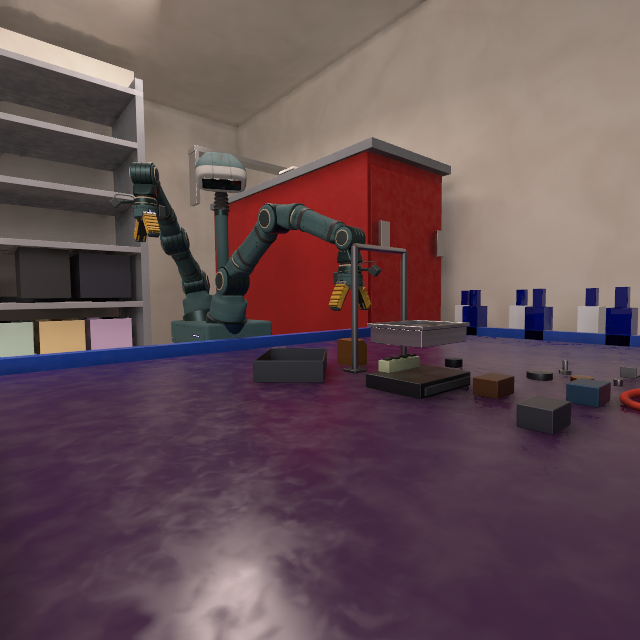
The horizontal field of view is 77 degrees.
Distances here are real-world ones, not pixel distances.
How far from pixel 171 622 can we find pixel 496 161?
2670 millimetres

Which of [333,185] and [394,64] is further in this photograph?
[394,64]

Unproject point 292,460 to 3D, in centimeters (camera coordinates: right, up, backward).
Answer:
(-3.3, -16.7, -47.3)

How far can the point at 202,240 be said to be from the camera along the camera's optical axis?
14.593ft

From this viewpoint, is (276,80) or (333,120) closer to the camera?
(333,120)

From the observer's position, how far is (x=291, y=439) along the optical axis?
1.781 feet

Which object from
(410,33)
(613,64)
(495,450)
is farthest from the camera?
(410,33)

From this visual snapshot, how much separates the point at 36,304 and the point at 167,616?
259.2cm

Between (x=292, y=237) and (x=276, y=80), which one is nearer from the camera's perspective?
(x=292, y=237)

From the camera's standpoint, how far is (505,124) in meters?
2.326

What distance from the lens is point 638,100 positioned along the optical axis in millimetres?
1859

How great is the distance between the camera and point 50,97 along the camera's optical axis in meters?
2.624

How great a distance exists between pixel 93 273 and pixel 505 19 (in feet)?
9.537

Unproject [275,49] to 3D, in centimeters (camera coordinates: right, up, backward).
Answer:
(-35.7, 217.3, -320.7)

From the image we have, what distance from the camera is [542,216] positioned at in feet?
7.206

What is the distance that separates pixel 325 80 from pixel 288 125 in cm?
59.1

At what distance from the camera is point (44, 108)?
9.102 ft

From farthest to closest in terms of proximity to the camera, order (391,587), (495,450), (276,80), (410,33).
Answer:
(276,80) > (410,33) > (495,450) > (391,587)

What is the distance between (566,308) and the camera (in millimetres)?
2126

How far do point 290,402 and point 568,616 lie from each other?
21.04 inches

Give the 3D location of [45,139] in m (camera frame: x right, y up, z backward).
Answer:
(-1.693, 1.113, -2.462)

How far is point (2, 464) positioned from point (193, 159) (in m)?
3.065

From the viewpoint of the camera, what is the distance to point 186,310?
5.839 feet
